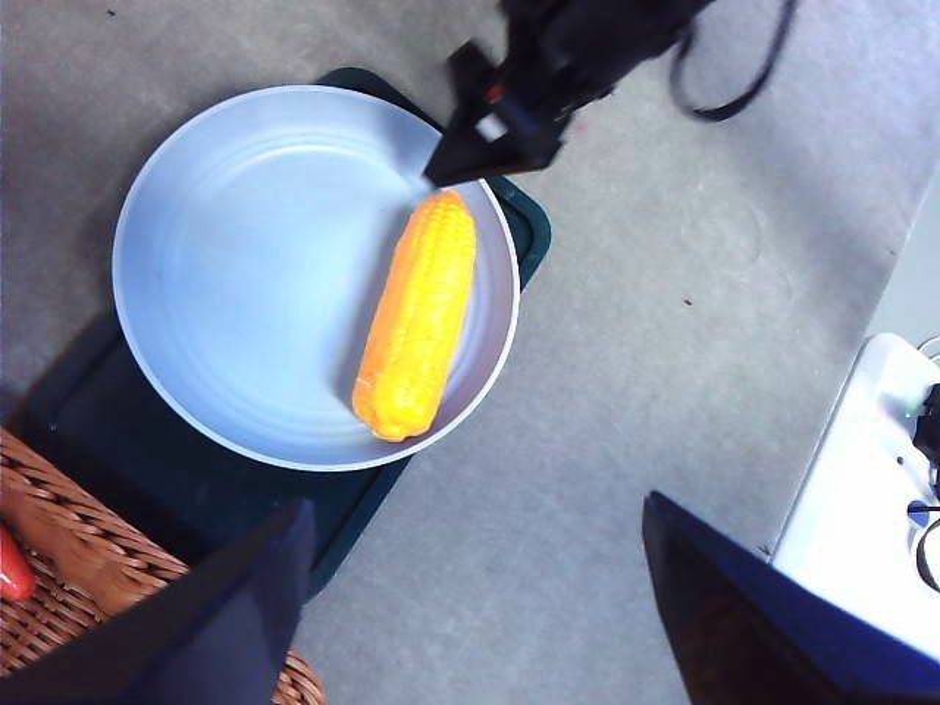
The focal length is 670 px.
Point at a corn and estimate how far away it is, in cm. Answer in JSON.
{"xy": [420, 315], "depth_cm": 33.5}
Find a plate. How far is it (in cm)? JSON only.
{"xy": [221, 266], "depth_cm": 35.0}
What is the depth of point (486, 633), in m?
0.361
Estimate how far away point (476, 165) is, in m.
0.326
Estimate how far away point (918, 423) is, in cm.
47.2
